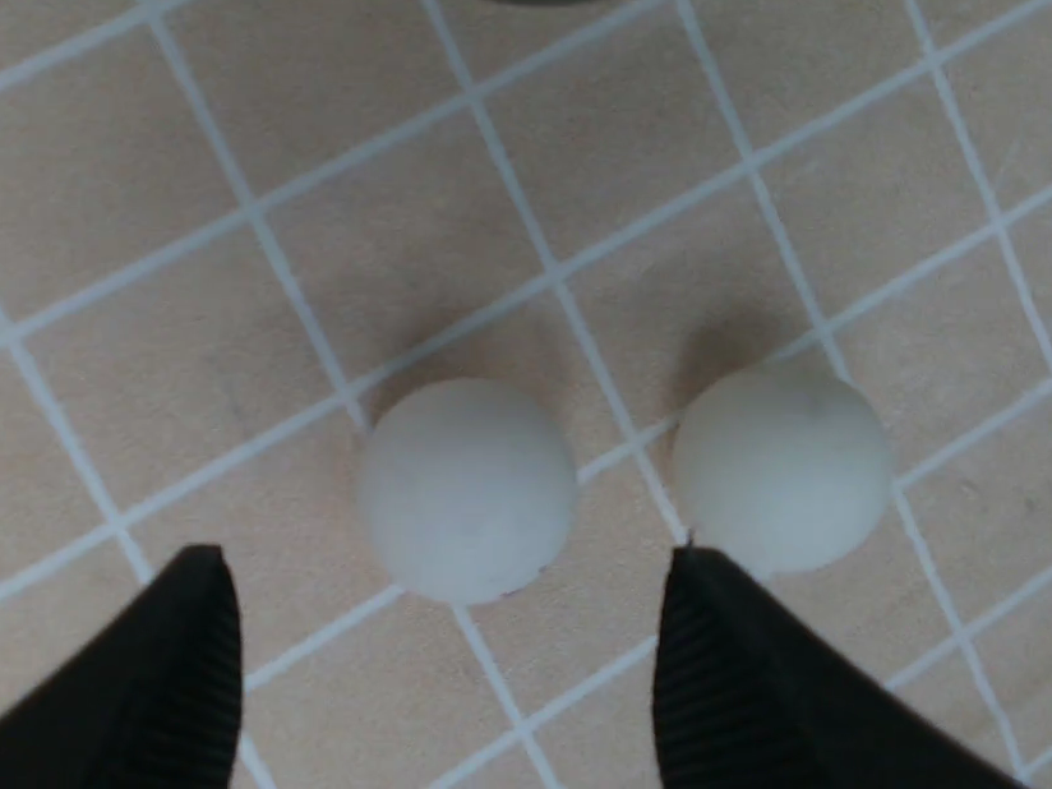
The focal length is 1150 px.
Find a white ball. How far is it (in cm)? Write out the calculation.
Pixel: (467, 478)
Edges: (430, 386), (507, 593)
Size in pixels = sqrt((507 - 430)^2 + (593 - 386)^2) = 221 px
Physical size ≈ 3.7 cm
Depth = focal length * physical size / size in pixels = 1150 * 3.7 / 221 = 19.3 cm
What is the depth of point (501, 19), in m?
0.221
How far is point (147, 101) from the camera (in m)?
0.206
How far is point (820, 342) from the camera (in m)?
0.241
